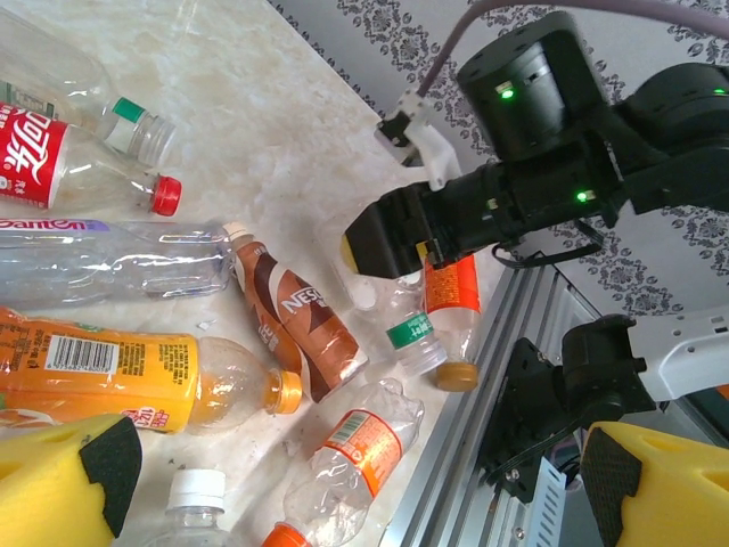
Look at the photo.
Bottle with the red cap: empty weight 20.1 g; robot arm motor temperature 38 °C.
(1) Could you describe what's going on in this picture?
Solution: Several plastic drink bottles, many of them empty-looking, lie on a pale marbled surface. A black robotic arm with small green lights reaches in among them from the right, and yellow and black gripper fingers show at the bottom corners.
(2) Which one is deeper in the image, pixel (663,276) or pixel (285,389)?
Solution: pixel (663,276)
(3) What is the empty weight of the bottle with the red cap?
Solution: The bottle with the red cap has an empty weight of 20.1 g.
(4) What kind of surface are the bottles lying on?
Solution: A pale, marble-patterned tabletop
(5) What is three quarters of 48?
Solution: It's 36
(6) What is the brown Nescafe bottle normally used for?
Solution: It is normally used to hold a ready-to-drink coffee beverage.
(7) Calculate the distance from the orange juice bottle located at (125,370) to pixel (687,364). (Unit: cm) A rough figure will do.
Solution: 42 cm
